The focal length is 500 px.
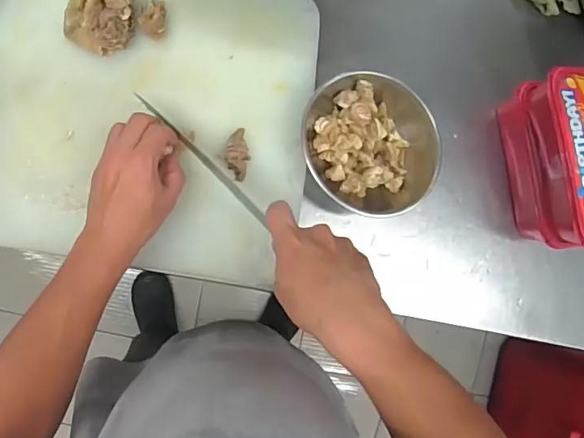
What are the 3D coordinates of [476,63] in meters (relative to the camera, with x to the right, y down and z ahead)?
(0.254, -0.207, 0.611)

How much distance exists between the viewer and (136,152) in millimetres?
416

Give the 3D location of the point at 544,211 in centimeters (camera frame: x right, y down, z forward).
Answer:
(30.0, -1.8, 53.3)

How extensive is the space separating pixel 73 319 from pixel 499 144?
1.782ft

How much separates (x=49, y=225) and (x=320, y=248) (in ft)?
0.95

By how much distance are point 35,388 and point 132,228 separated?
161 millimetres

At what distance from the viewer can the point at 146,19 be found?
49.3 centimetres

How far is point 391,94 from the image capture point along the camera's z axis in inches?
22.31

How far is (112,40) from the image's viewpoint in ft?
1.58

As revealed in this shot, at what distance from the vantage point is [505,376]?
4.634 feet

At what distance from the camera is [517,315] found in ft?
1.97

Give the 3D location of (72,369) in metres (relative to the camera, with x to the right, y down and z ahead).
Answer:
(-0.180, 0.125, 0.373)

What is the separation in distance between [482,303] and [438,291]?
2.65 inches

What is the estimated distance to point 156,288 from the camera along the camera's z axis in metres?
1.29

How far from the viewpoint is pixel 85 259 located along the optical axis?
394mm

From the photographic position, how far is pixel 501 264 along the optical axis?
594 millimetres
